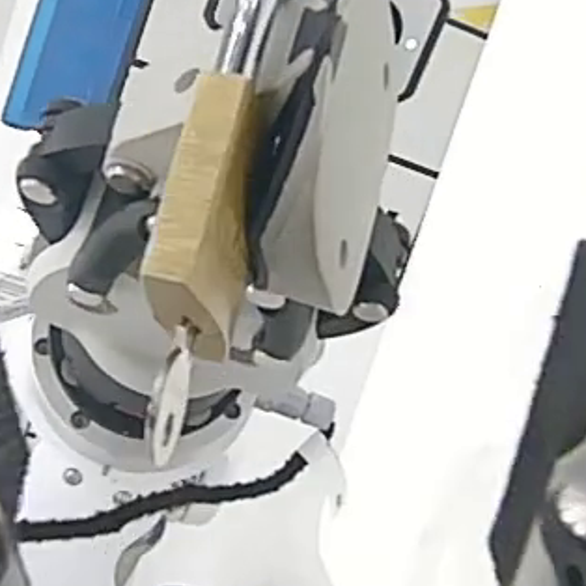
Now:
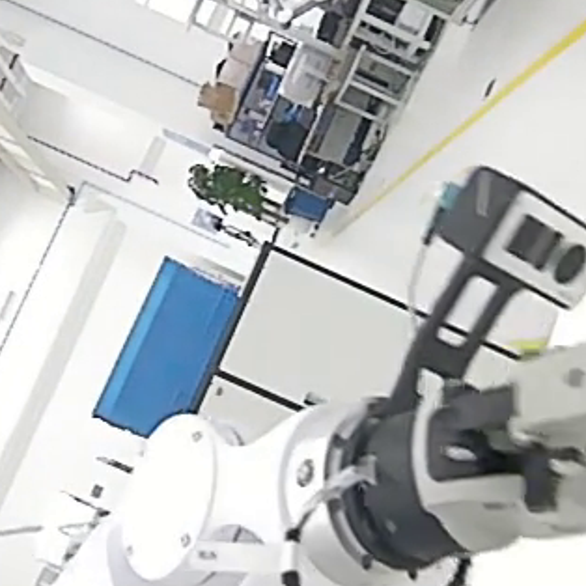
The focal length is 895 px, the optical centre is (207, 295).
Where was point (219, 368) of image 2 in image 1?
[136, 56]
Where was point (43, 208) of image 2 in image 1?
out of view
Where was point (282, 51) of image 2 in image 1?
out of view
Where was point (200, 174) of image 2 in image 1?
out of view
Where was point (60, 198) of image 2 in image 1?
out of view
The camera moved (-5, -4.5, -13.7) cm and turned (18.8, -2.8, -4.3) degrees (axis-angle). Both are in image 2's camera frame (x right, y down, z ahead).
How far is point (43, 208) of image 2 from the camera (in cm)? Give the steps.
In image 1: out of view, so can't triangulate
Estimated depth ≈ 606.6 cm
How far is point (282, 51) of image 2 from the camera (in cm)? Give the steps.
In image 1: out of view, so can't triangulate
Estimated depth ≈ 562.4 cm
